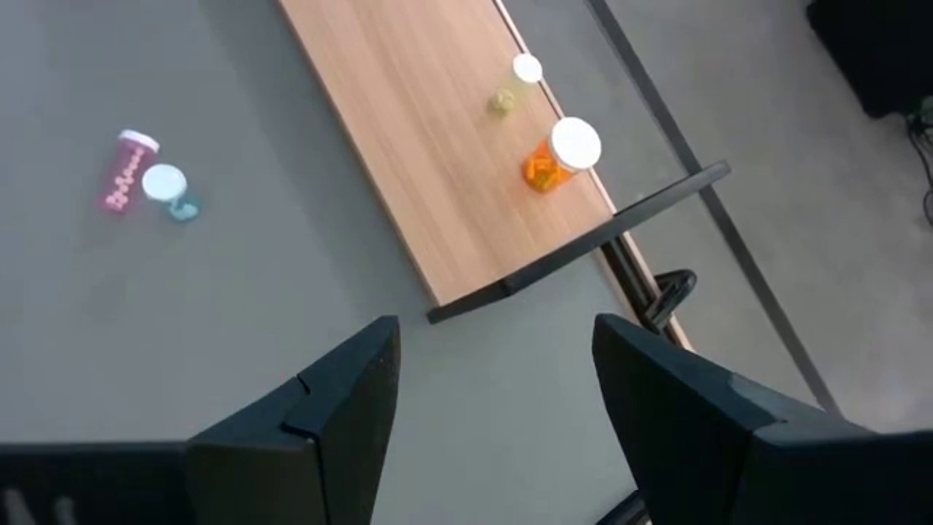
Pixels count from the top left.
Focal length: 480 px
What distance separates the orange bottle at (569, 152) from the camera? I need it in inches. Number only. 14.9
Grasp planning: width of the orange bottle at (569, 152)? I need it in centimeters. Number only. 3.5
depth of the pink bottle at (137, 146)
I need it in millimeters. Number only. 376
